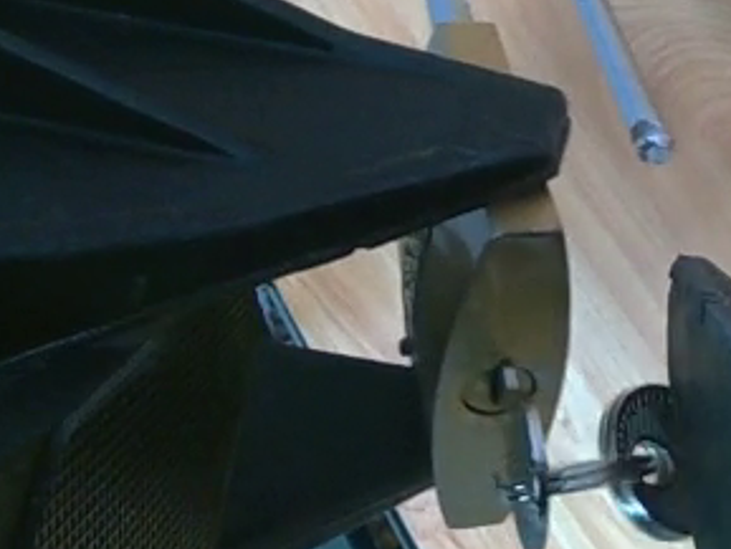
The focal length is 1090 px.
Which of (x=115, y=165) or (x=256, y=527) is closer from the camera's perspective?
(x=115, y=165)

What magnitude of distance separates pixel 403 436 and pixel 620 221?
115mm

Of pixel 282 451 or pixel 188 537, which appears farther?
pixel 282 451

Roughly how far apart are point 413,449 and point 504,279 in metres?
0.047

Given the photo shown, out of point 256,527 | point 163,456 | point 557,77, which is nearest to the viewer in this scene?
point 163,456

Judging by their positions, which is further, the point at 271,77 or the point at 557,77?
the point at 557,77

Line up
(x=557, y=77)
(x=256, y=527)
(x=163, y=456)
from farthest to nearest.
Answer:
(x=557, y=77), (x=256, y=527), (x=163, y=456)

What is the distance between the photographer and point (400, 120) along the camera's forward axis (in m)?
0.124

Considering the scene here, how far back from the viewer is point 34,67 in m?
0.122

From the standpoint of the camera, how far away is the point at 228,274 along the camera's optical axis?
0.115 m

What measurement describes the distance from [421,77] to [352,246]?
2.4cm

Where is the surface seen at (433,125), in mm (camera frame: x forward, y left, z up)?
(123, -8, 17)

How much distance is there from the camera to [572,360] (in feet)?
0.917

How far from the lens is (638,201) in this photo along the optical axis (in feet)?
0.836

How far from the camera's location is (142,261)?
0.111 m

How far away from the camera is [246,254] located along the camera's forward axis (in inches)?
4.49

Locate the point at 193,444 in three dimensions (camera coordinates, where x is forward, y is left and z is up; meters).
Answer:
(0.120, 0.017, -0.017)

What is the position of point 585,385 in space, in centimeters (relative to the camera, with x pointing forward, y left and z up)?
(27.7, -5.6, -2.8)

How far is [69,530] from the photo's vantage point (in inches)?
3.50

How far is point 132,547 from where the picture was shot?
103mm

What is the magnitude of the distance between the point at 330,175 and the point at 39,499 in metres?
0.047

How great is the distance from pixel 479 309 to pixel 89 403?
0.164ft
